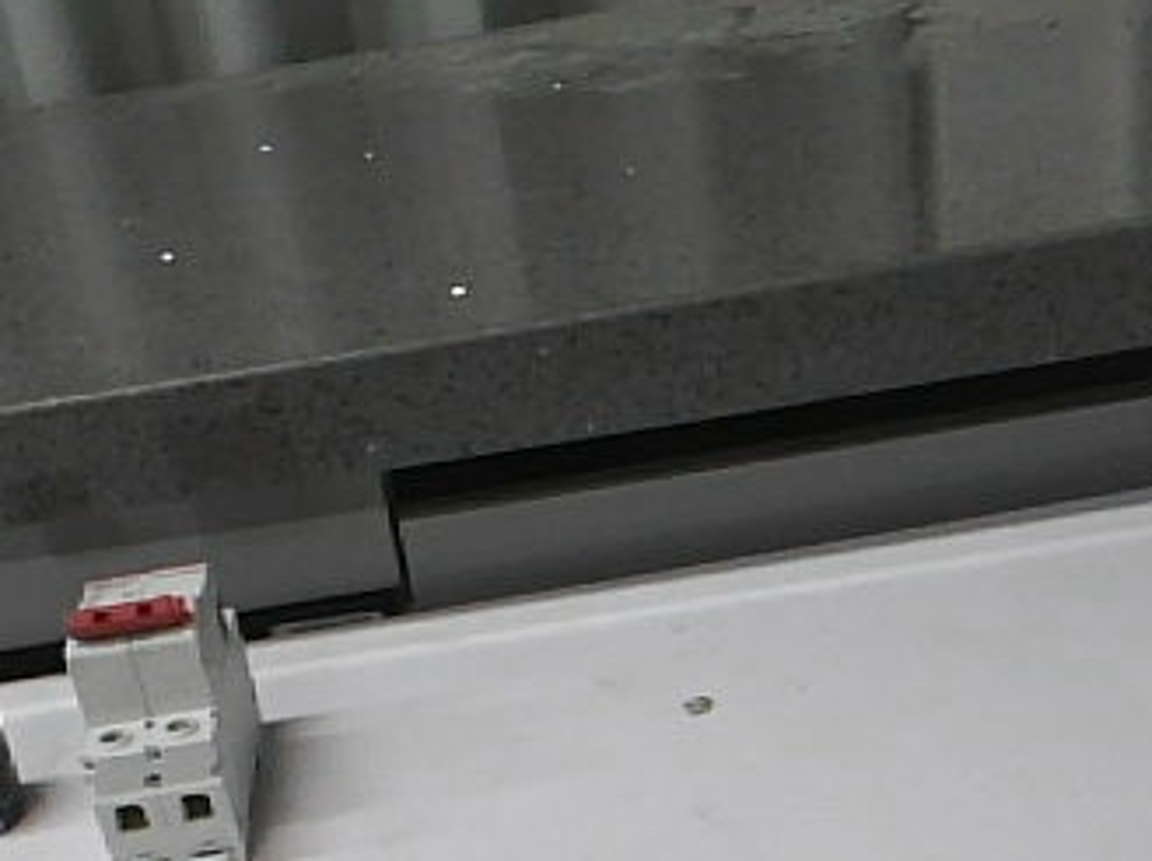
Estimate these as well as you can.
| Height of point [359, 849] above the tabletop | 0.00 metres |
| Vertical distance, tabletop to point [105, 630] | 0.07 metres |
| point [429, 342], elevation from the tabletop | 0.10 metres |
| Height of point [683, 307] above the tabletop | 0.10 metres |
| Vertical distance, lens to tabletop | 0.26 metres |
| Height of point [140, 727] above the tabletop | 0.04 metres |
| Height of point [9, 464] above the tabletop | 0.08 metres |
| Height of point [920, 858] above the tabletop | 0.00 metres |
